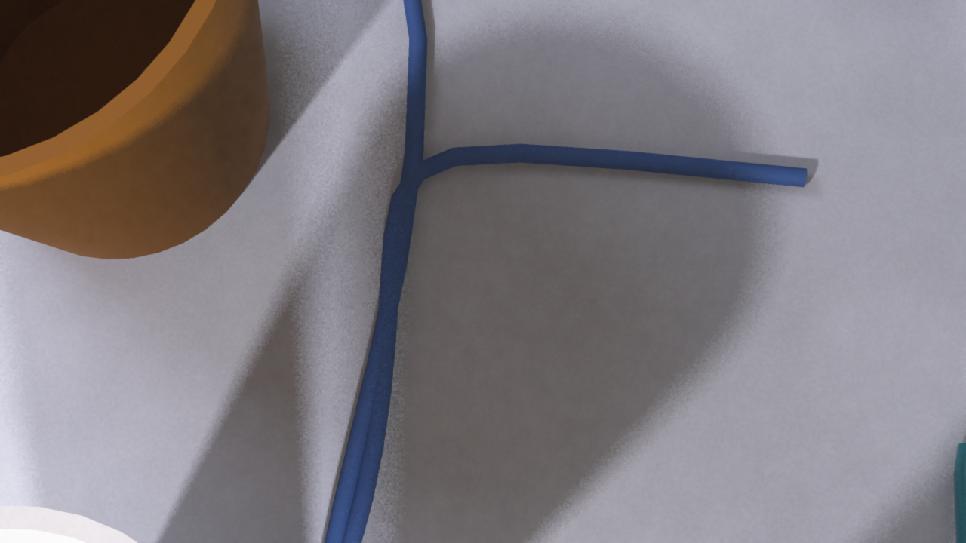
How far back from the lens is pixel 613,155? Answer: 12.2 in.
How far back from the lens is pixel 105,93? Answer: 12.5 in.
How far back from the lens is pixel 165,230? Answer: 11.6 in.
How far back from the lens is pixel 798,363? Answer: 11.9 in.
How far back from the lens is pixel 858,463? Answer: 11.6 in.
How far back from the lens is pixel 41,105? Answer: 12.5 in.
